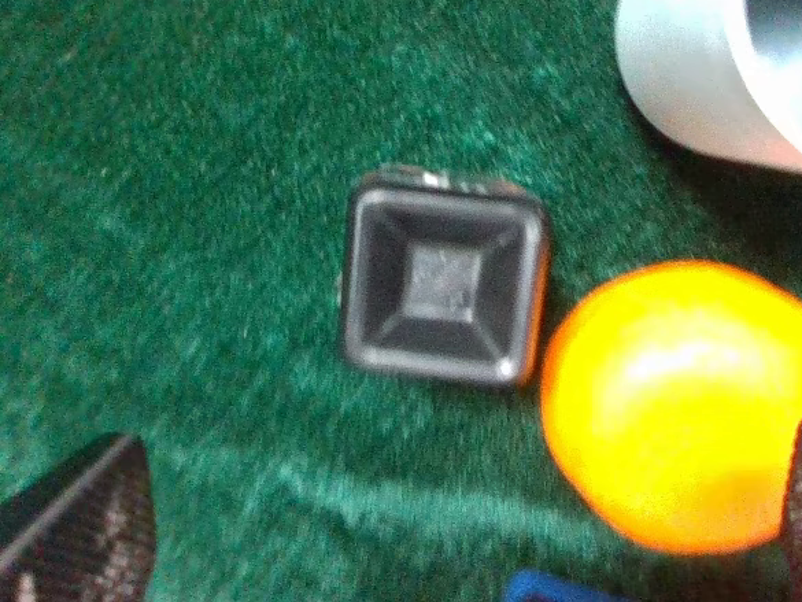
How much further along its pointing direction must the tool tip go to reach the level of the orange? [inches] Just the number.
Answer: 2.6
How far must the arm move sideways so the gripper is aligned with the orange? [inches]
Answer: 2.0 right
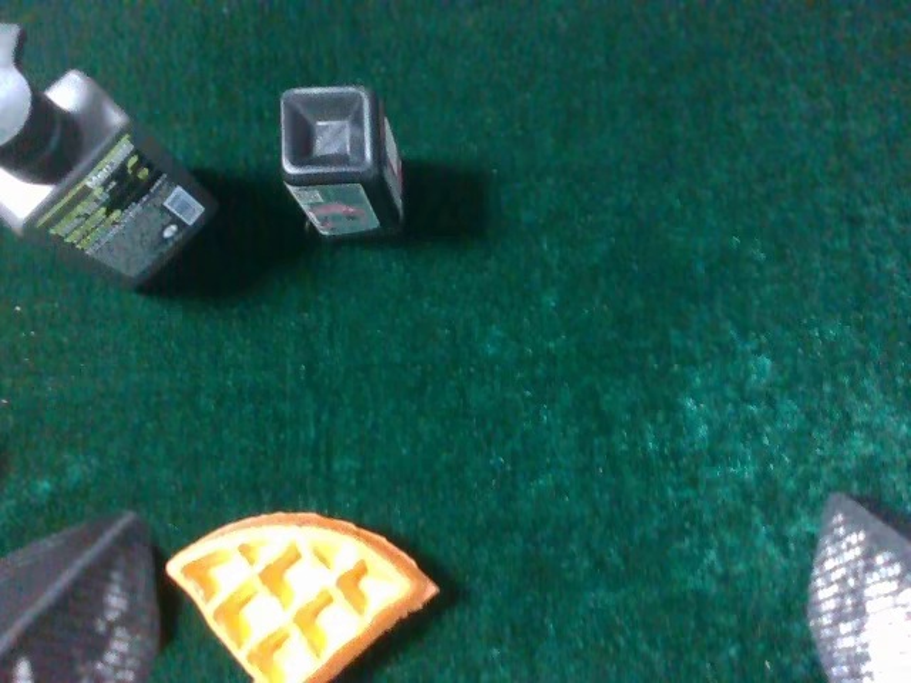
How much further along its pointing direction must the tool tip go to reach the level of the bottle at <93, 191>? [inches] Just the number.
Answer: 9.7
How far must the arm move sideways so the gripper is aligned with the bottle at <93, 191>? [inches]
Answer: 5.8 left
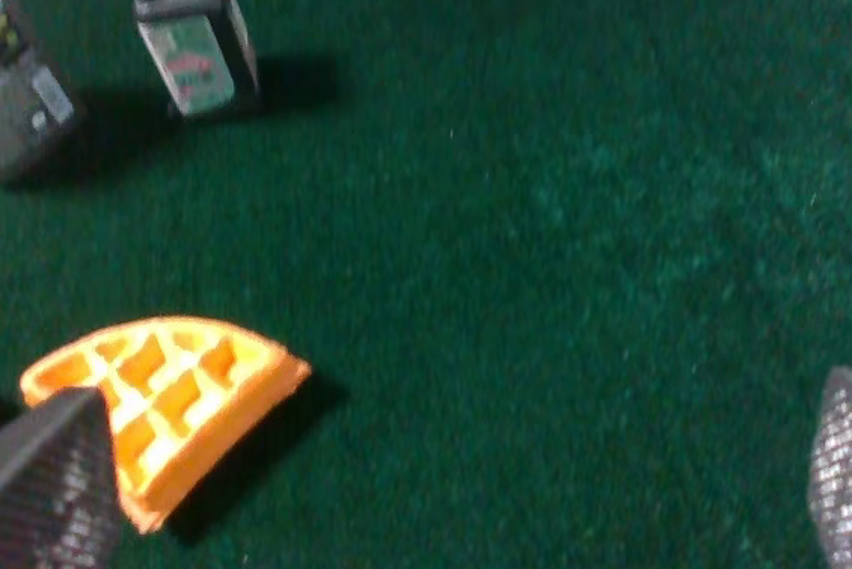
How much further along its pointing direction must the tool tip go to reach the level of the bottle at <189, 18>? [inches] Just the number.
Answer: 13.1
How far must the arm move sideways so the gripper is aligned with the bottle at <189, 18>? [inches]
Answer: 4.6 left
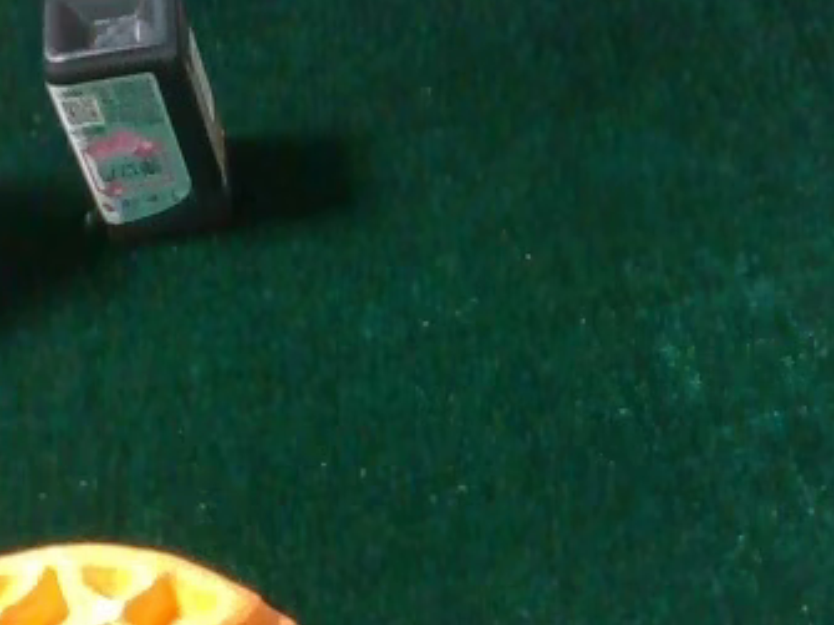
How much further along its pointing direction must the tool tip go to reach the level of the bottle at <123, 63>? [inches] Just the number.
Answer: 13.6
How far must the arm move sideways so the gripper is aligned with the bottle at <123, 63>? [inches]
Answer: 4.5 left
